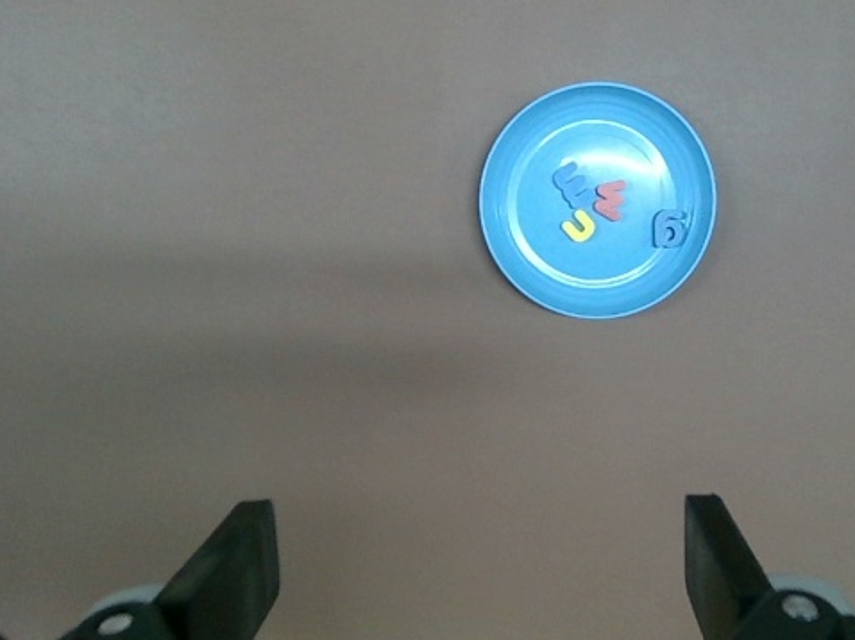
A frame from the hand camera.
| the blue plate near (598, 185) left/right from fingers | right: 7.5 cm |
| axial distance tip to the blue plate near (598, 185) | 43.7 cm |
